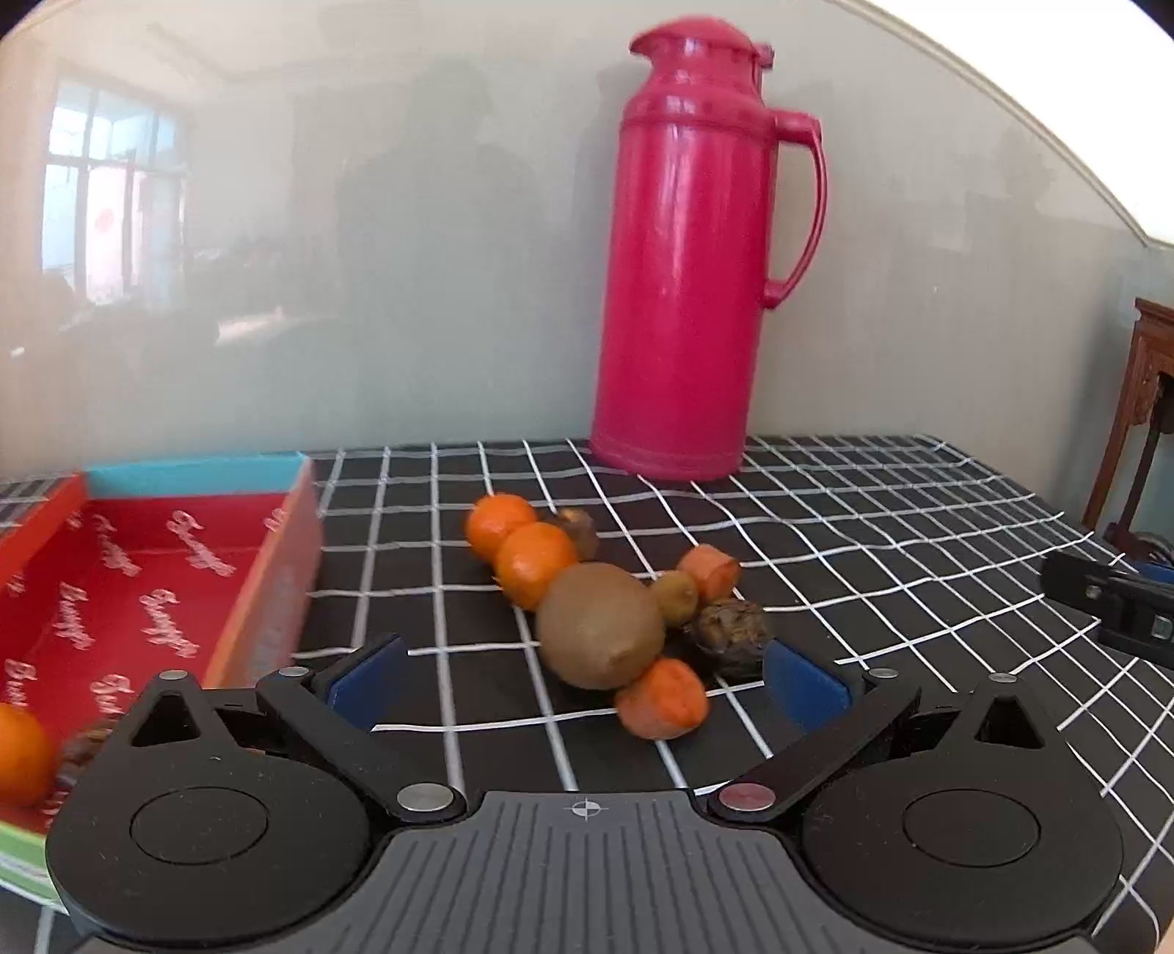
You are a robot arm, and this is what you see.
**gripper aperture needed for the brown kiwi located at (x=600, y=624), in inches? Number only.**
2

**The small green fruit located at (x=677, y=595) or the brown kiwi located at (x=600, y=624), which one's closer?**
brown kiwi

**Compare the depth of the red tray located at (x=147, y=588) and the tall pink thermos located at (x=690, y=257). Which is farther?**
tall pink thermos

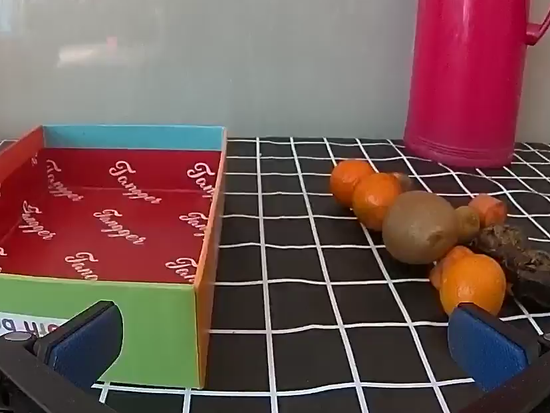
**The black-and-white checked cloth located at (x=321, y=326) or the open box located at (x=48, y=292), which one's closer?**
open box

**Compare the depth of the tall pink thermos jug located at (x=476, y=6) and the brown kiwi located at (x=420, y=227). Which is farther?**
tall pink thermos jug

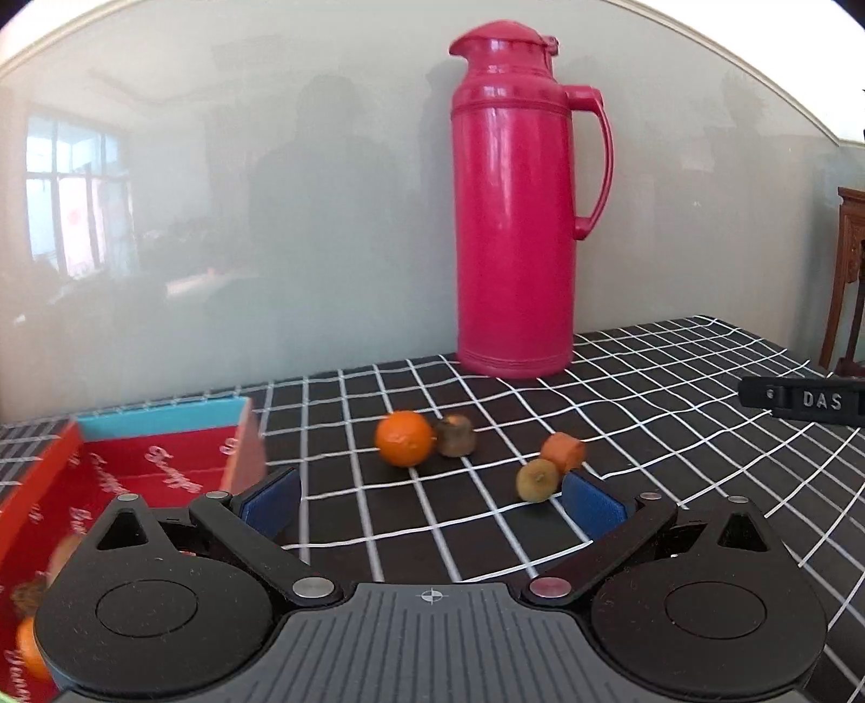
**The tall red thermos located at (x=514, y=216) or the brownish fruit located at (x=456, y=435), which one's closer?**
brownish fruit

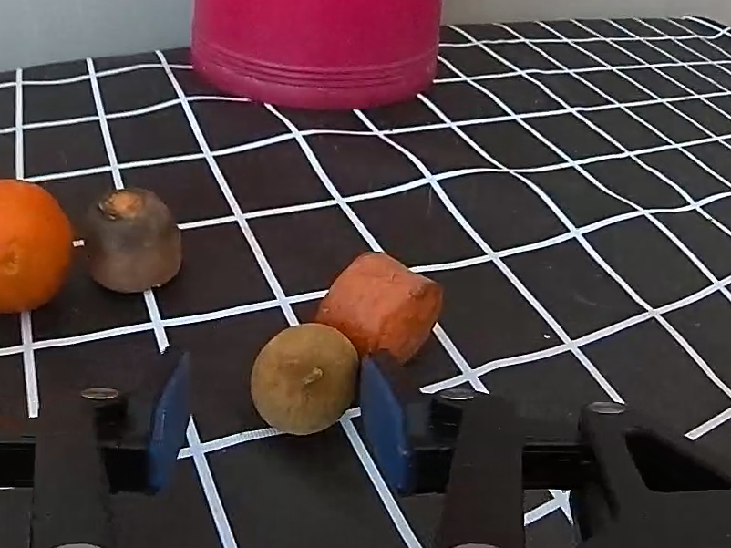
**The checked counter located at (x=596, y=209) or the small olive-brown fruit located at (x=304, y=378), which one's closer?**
small olive-brown fruit

